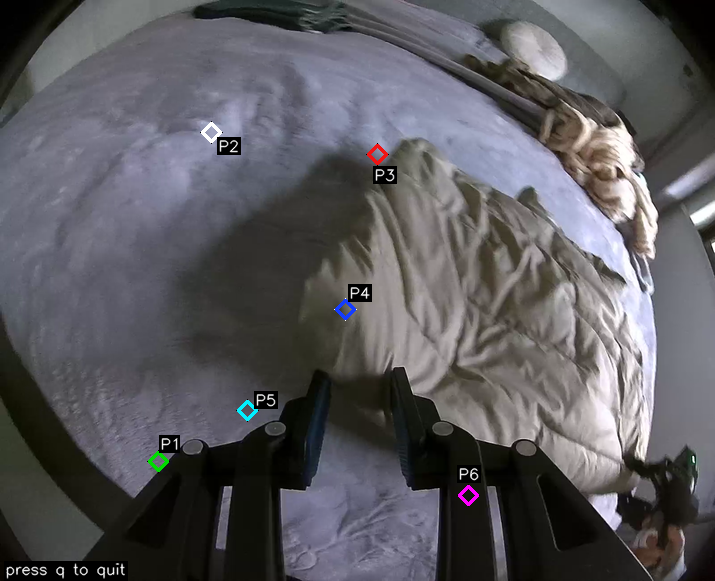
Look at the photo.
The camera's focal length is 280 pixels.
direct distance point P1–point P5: 8.2 cm
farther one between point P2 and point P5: Point P2
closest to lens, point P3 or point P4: Point P4
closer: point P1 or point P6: Point P6
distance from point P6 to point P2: 34.4 cm
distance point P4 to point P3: 23.8 cm
